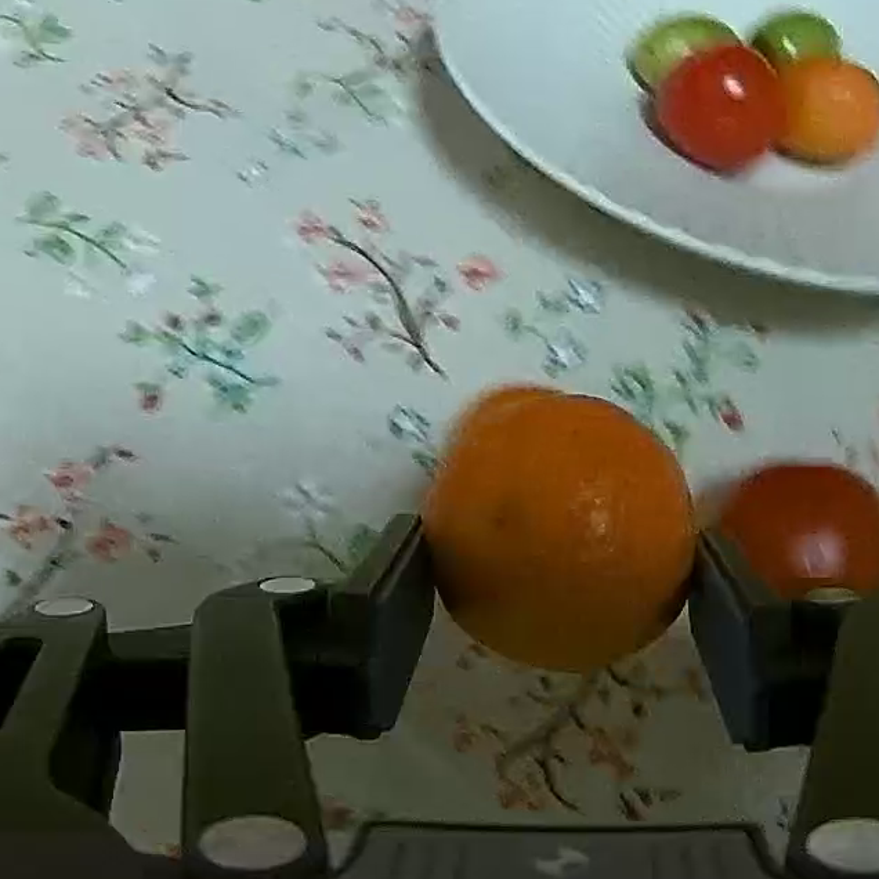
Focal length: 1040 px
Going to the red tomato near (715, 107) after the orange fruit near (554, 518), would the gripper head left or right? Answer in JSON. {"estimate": "right"}
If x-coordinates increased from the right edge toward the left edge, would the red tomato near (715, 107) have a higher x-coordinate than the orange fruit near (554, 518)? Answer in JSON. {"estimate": "no"}
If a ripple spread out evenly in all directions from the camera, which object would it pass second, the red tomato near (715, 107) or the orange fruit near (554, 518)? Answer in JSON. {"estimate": "the red tomato"}
